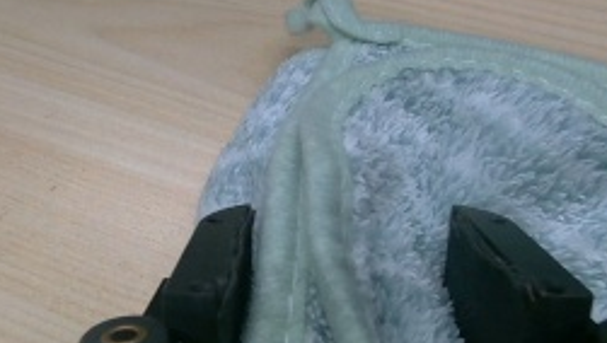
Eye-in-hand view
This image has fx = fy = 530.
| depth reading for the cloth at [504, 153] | 0.112 m |
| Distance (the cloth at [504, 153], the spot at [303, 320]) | 0.059 m |
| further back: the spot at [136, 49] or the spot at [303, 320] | The spot at [136, 49] |
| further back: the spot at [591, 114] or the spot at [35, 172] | The spot at [35, 172] |
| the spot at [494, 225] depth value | 0.088 m |
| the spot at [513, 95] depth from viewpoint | 0.116 m |
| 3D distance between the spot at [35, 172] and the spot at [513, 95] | 0.130 m |
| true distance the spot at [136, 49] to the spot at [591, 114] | 0.146 m |
